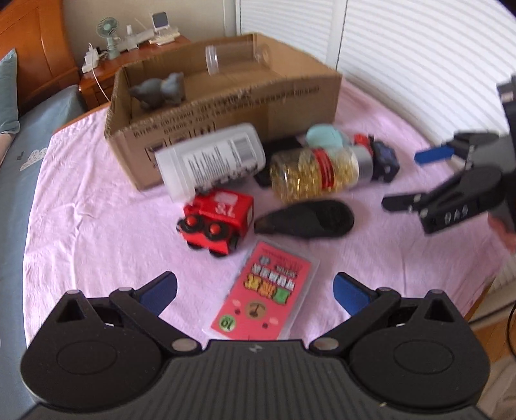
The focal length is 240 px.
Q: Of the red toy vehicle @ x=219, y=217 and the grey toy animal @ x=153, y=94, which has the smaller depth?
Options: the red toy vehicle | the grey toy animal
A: the red toy vehicle
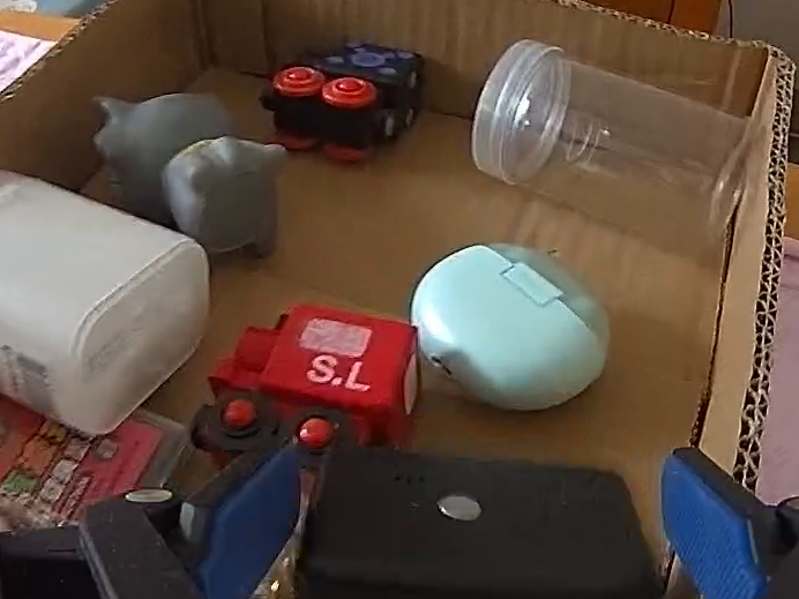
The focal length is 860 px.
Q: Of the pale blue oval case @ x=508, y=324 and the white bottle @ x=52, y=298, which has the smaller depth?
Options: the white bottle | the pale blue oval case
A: the white bottle
